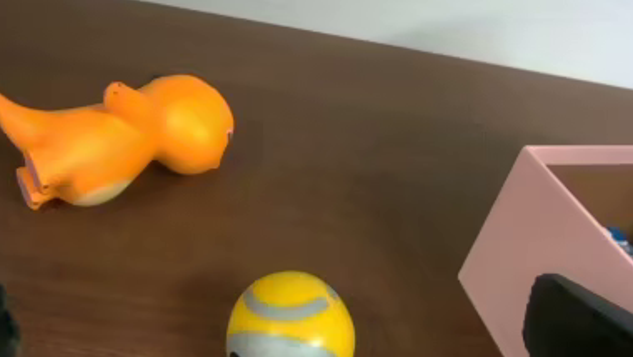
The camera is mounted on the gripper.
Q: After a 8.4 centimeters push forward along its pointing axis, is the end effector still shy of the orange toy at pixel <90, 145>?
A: Yes
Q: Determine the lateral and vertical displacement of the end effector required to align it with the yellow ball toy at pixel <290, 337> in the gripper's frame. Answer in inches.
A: In gripper coordinates, pointing the fingers straight at the yellow ball toy at pixel <290, 337> calls for a shift of 0.3 inches right and 4.3 inches down.
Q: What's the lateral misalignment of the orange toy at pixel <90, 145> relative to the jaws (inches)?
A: The lateral move that lines the hand up with the orange toy at pixel <90, 145> is 4.1 inches left.
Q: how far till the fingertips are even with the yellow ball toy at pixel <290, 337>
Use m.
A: The along-axis distance from the fingertips to the yellow ball toy at pixel <290, 337> works out to 0.090 meters.
